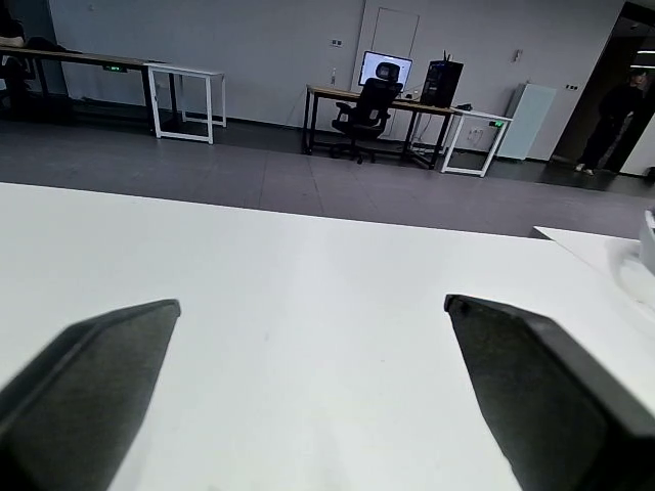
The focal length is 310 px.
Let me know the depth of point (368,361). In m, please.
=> around 0.179 meters
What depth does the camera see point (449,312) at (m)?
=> around 0.099 meters
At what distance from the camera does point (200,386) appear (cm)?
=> around 15.3 centimeters
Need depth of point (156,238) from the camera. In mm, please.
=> around 255 millimeters
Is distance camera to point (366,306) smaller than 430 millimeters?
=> yes
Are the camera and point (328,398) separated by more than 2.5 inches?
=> yes
